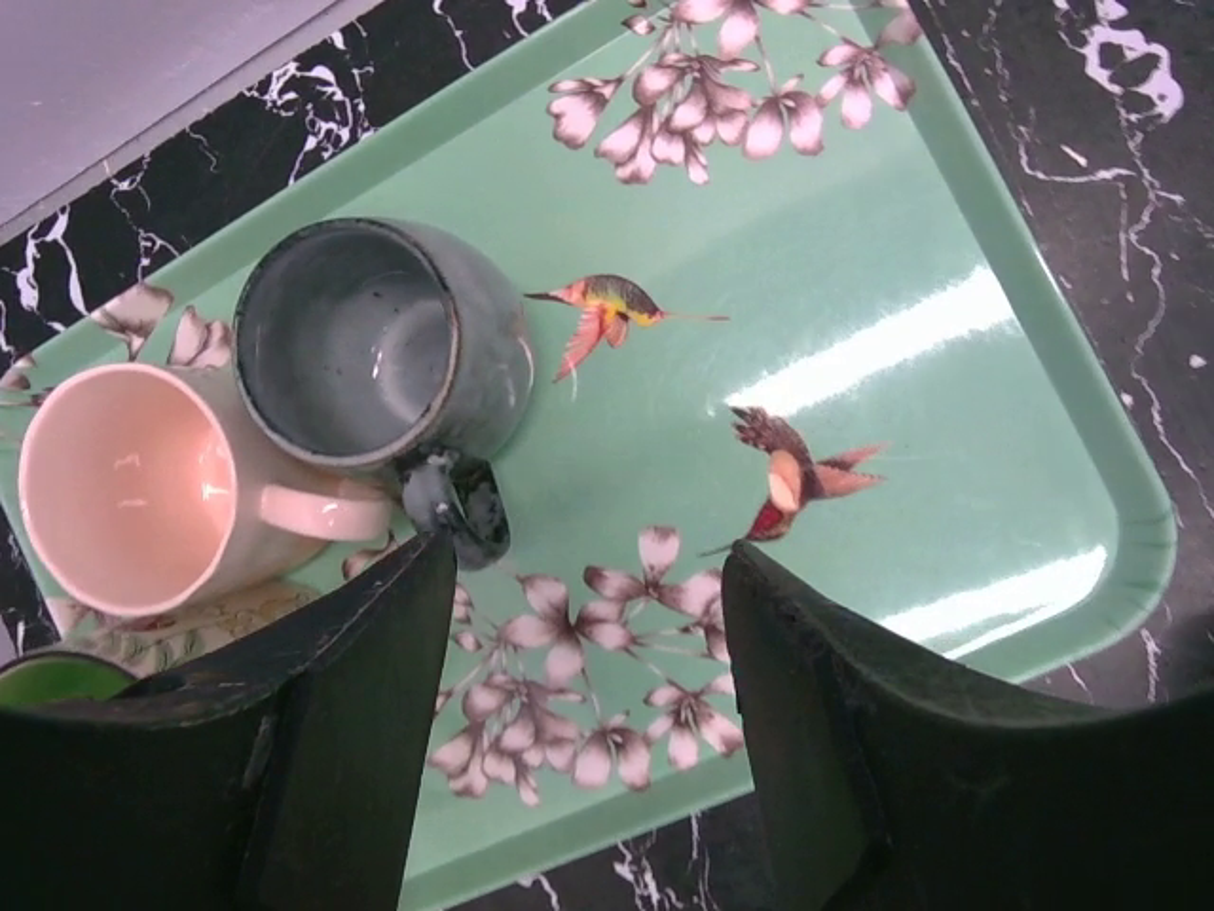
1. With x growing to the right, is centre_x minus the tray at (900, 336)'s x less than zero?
Yes
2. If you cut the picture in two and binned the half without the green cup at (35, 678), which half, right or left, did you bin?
Right
